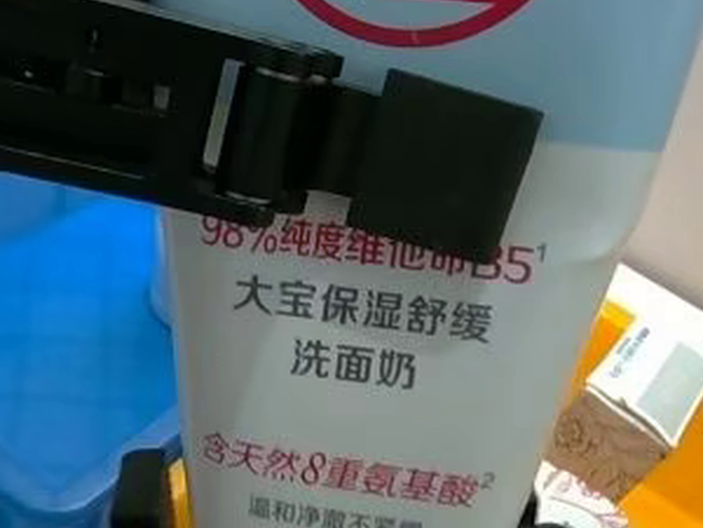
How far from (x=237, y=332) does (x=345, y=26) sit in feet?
0.132

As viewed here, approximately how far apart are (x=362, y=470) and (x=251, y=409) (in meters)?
0.019

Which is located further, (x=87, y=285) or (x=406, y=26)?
(x=87, y=285)

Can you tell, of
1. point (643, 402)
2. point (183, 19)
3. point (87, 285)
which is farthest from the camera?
point (87, 285)

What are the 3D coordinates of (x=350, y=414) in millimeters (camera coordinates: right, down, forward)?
(0, 21, 128)

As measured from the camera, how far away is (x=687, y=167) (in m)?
0.551

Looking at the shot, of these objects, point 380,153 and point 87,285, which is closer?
point 380,153

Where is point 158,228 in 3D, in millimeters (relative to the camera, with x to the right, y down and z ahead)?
(-99, -17, 472)

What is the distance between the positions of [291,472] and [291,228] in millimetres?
45

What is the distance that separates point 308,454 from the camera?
0.133m

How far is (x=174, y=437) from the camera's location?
0.282 meters

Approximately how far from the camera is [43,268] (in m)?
0.427

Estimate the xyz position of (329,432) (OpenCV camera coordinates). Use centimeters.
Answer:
(-0.3, 2.4, 13.1)

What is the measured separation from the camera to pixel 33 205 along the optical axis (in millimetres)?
435

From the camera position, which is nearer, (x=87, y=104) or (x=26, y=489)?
(x=87, y=104)

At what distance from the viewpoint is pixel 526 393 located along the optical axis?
11.4 cm

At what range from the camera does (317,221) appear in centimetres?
10.5

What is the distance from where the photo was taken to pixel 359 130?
9.6 centimetres

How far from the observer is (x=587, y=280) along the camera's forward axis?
0.360 feet

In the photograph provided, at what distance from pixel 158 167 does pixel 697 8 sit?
5.9 cm

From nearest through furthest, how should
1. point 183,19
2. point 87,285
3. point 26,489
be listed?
point 183,19 < point 26,489 < point 87,285

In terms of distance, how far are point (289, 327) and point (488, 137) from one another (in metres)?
0.032
